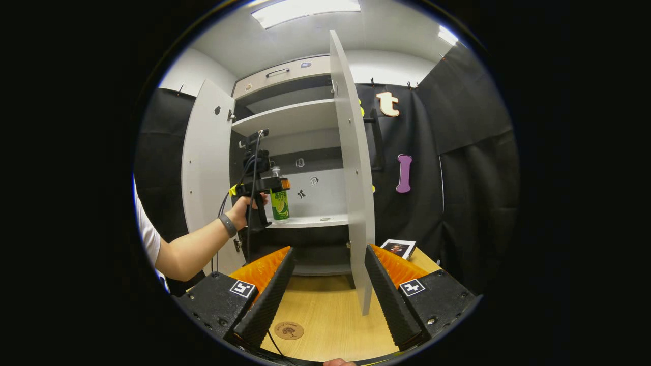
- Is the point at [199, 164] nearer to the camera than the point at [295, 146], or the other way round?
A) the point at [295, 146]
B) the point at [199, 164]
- B
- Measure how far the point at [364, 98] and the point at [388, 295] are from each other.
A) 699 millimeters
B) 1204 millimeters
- B
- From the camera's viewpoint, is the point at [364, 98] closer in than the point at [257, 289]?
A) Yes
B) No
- B
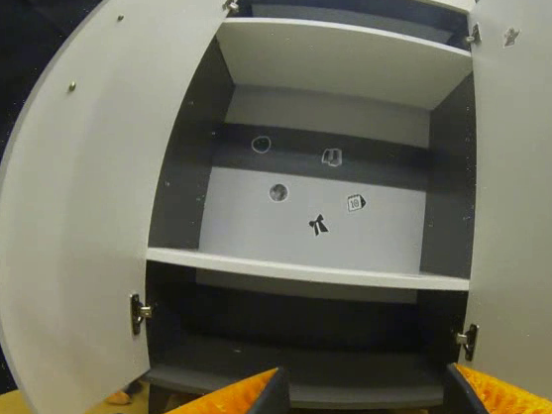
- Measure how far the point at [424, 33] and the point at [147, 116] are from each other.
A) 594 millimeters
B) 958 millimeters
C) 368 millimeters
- A
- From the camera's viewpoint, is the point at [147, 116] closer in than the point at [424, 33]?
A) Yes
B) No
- A
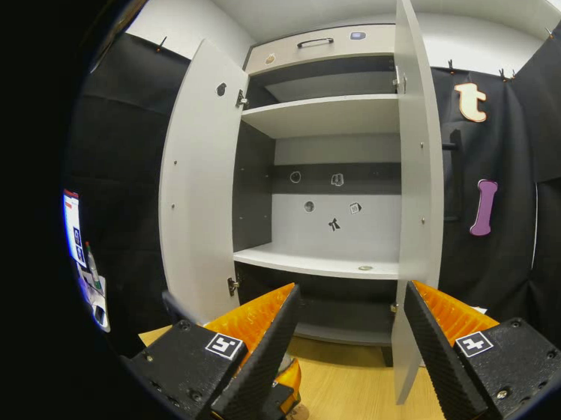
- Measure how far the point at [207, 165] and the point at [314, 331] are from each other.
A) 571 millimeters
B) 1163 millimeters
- A
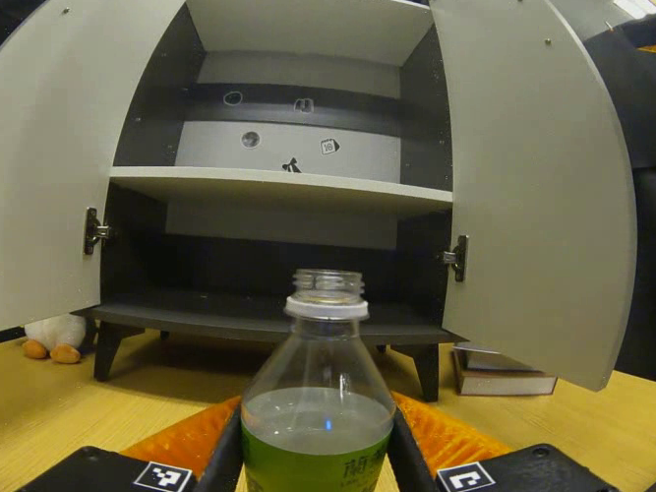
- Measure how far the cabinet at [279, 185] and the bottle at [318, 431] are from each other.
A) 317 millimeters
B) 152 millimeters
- A
